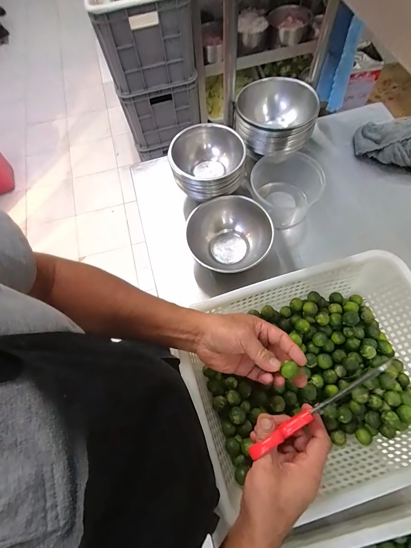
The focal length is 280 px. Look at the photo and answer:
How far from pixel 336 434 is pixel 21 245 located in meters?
0.518

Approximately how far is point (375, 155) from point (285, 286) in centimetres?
45.7

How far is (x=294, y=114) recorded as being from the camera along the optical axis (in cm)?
62.1

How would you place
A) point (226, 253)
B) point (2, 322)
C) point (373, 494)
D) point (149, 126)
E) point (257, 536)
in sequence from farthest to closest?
point (149, 126), point (226, 253), point (373, 494), point (257, 536), point (2, 322)

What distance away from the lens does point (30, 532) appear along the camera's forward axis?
5.99 inches

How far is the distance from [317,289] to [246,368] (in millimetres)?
215

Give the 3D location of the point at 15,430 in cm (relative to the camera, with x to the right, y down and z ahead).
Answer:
(-11.4, 9.4, 17.0)

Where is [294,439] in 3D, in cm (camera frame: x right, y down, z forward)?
(11.2, 20.9, 35.6)

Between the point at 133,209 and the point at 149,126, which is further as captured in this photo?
the point at 133,209

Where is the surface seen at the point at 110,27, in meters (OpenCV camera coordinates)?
(-0.335, -0.870, 0.998)

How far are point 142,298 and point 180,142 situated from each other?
15.02 inches

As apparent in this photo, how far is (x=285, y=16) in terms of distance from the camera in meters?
1.330

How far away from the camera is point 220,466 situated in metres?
0.373

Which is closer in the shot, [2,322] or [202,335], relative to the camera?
[2,322]

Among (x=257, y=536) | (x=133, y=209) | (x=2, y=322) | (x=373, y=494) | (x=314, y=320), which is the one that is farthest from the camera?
(x=133, y=209)

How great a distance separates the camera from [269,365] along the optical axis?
365 mm

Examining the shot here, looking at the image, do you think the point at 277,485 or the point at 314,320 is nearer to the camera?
the point at 277,485

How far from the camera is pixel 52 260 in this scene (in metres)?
0.364

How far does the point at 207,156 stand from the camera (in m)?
0.628

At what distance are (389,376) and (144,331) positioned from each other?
395 mm

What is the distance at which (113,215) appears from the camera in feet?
6.202

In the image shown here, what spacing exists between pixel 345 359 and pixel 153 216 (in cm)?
66.0

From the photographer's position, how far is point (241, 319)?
15.53 inches
